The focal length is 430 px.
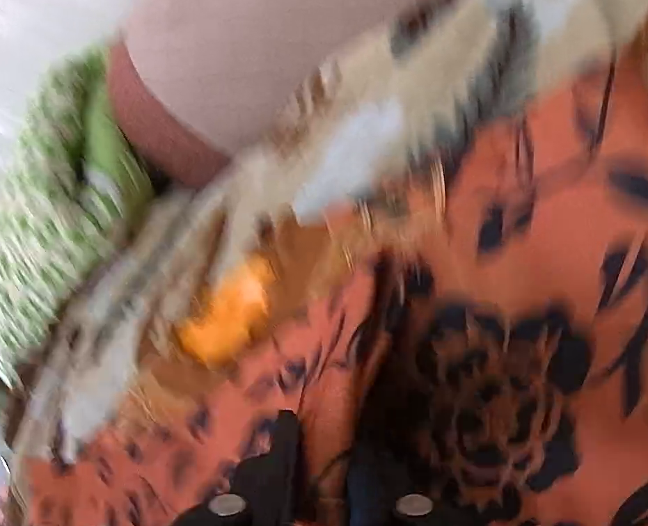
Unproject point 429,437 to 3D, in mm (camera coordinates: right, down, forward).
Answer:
(35, 57, 130)

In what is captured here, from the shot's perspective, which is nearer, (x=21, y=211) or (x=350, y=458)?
(x=350, y=458)

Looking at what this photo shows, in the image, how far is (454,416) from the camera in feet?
0.420

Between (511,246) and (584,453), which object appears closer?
(584,453)

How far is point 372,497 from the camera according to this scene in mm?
77

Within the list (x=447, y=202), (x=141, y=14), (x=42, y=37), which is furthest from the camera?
(x=42, y=37)

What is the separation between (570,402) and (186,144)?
438mm

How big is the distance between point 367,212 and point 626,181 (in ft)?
0.431

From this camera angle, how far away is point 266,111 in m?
0.410

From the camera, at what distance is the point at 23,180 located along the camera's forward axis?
43.3 centimetres

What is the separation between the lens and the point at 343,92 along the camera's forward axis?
318mm

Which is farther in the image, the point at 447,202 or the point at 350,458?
the point at 447,202

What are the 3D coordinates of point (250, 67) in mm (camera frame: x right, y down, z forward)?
(-70, -193, 383)

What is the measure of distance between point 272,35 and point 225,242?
0.205 meters

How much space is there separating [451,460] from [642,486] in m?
0.063

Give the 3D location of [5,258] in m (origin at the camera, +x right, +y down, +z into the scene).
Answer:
(-0.430, -0.018, 0.462)

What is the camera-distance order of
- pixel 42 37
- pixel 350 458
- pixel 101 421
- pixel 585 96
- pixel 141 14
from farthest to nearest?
pixel 42 37 → pixel 141 14 → pixel 101 421 → pixel 585 96 → pixel 350 458

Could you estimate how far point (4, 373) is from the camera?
0.548 m

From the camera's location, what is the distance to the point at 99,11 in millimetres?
692

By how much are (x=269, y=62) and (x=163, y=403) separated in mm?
316

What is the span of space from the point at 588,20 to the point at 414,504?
23.6 cm

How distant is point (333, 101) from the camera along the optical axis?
0.323 meters

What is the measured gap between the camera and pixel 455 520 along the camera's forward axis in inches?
2.67
